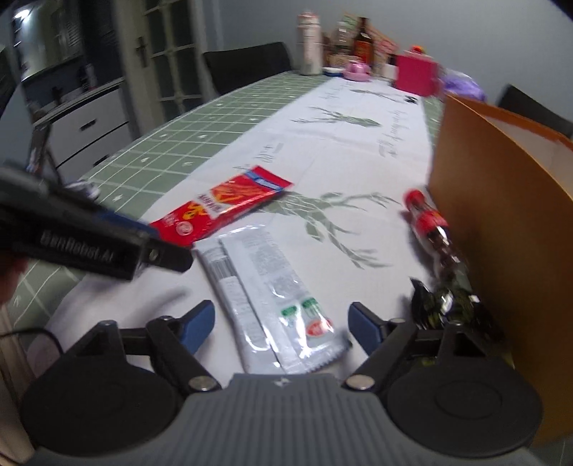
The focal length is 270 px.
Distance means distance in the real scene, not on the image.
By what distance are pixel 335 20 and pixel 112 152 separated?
1698mm

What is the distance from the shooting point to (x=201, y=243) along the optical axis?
21.3 cm

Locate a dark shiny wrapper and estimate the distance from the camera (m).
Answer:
(440, 301), 0.138 m

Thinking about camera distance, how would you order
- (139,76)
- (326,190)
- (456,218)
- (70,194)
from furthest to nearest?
(139,76), (326,190), (456,218), (70,194)

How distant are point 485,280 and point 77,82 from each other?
102.91 inches

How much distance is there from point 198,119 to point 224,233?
37.9 centimetres

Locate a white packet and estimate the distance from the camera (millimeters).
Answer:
(271, 290), 163 millimeters

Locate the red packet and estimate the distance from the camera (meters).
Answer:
(222, 208), 0.242 meters

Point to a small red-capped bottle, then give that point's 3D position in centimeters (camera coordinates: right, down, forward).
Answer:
(429, 225), at (11.9, -1.3, 19.3)

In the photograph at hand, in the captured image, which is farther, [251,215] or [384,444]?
[251,215]

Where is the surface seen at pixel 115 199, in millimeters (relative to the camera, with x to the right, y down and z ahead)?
(-217, -55, 297)

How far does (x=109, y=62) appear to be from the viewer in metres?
1.370

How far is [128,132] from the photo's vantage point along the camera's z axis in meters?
1.675

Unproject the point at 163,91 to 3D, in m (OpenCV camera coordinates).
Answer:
(-0.856, -1.079, 1.566)

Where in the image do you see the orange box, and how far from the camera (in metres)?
[501,214], 0.141 metres

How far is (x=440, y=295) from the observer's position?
0.463 ft

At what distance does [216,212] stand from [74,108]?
71.95 inches

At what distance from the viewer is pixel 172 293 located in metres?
0.191

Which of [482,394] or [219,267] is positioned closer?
[482,394]

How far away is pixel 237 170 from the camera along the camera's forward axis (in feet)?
1.049

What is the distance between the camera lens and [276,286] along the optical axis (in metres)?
0.165

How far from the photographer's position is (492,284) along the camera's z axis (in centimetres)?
15.0
